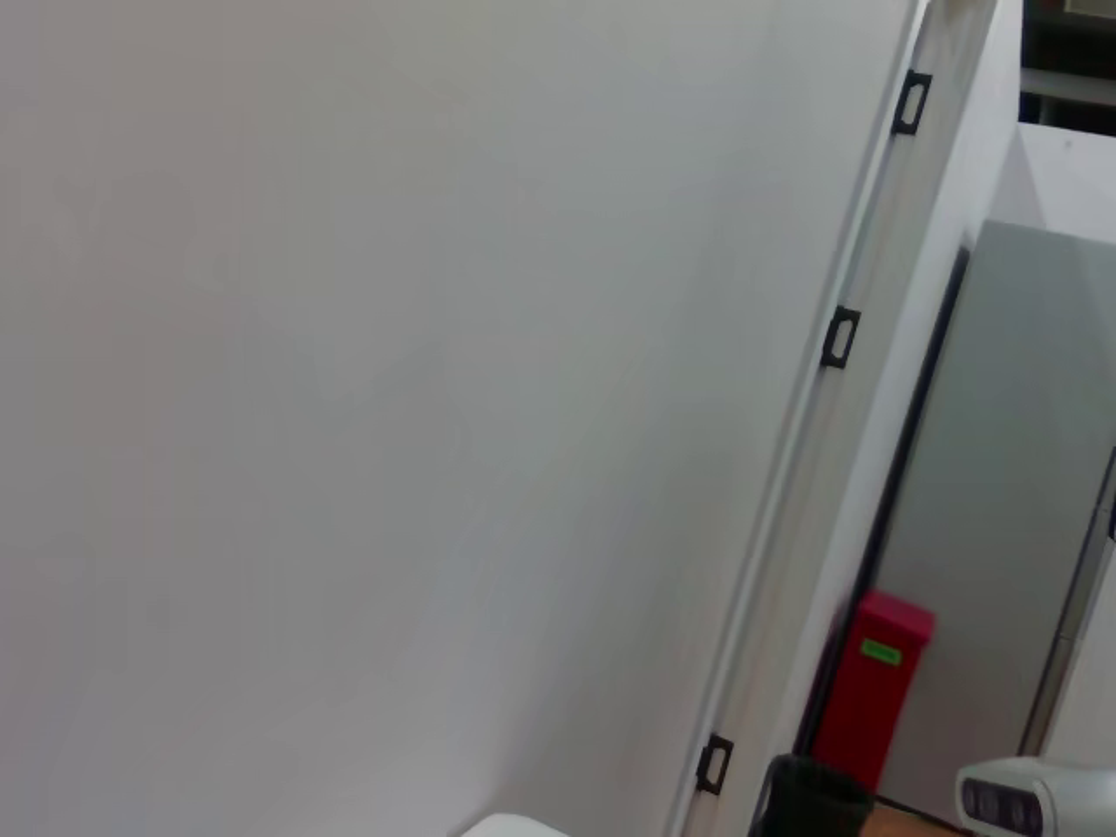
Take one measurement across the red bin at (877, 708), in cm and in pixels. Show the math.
Actual size ≈ 16.0 cm
Edges: (835, 677), (904, 701)
Apparent size = √((904 − 835)² + (701 − 677)²) = 73 px
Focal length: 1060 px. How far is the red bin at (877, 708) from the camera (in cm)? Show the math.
Depth = focal length × actual size ÷ apparent size = 1060 × 16.0 ÷ 73 = 232.3 cm
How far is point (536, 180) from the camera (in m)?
0.558
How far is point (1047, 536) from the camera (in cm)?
242.6
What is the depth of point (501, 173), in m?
0.525
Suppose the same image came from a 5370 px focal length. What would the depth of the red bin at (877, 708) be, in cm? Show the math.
Depth = focal length × actual size ÷ apparent size = 5370 × 16.0 ÷ 73 = 1177.0 cm
